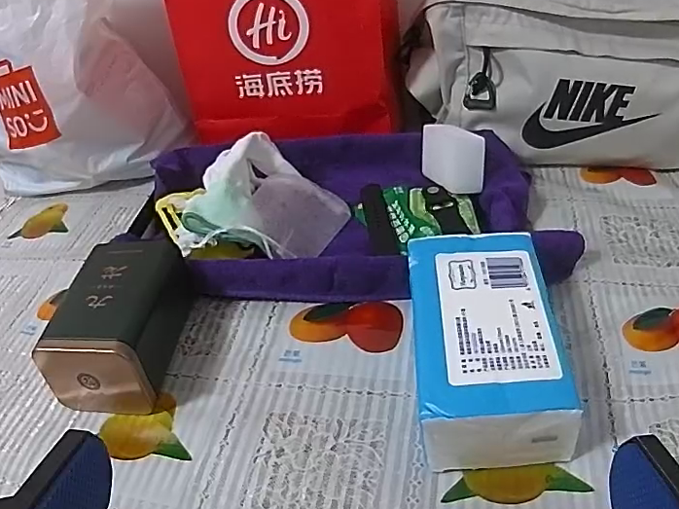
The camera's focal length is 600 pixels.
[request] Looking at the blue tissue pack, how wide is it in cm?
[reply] ~8.9 cm
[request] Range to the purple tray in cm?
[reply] ~45.2 cm
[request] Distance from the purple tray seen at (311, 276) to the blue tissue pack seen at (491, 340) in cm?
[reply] ~16.4 cm
